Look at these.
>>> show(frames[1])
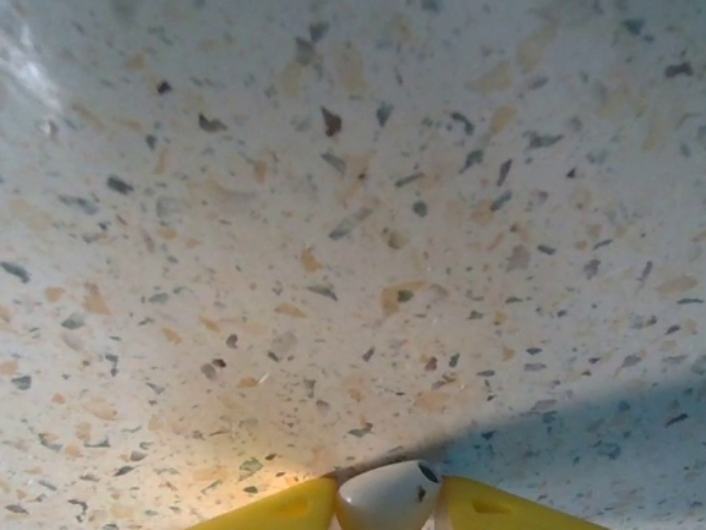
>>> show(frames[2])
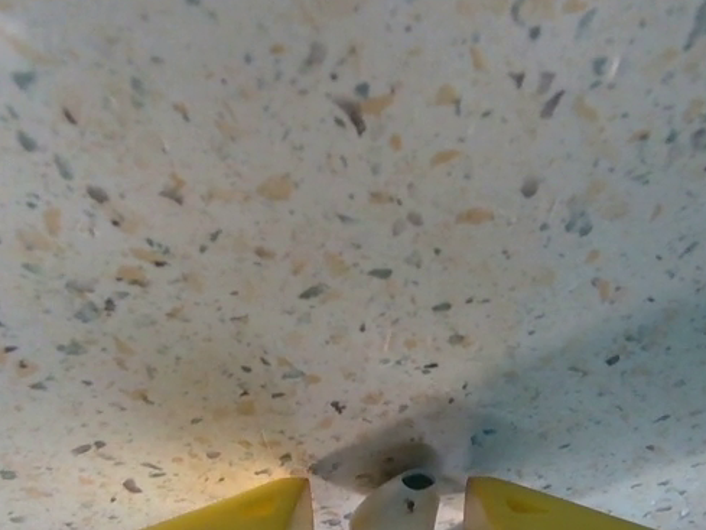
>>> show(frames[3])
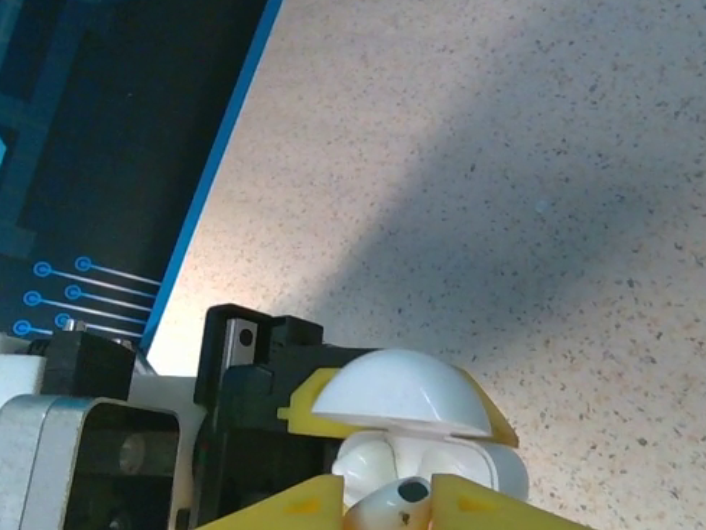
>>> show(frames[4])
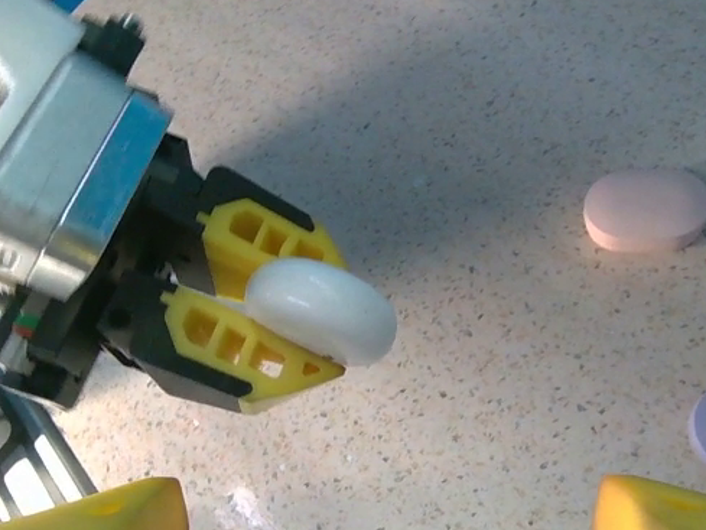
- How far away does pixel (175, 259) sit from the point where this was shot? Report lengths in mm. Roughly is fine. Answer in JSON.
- {"value_mm": 193}
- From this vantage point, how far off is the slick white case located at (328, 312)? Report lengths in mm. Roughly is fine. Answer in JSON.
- {"value_mm": 164}
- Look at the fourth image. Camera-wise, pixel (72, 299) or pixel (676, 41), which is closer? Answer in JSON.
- {"value": "pixel (72, 299)"}
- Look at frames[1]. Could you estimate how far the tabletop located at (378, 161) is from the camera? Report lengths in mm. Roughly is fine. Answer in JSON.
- {"value_mm": 57}
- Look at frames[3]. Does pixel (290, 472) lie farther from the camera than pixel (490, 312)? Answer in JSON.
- {"value": false}
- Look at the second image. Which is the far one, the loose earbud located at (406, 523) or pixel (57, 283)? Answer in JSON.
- {"value": "loose earbud located at (406, 523)"}
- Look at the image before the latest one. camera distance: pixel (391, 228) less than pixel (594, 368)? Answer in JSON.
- {"value": false}
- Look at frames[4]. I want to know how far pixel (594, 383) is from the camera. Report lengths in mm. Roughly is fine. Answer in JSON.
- {"value_mm": 277}
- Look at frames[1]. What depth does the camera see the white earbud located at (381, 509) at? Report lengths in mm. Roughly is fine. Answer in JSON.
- {"value_mm": 82}
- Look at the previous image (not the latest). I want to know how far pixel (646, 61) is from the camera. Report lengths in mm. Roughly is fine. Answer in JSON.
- {"value_mm": 294}
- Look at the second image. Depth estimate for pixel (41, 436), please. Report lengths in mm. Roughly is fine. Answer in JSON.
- {"value_mm": 78}
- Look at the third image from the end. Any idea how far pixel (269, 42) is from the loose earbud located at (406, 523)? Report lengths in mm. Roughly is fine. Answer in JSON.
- {"value_mm": 72}
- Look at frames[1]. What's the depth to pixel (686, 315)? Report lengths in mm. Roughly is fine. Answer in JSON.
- {"value_mm": 75}
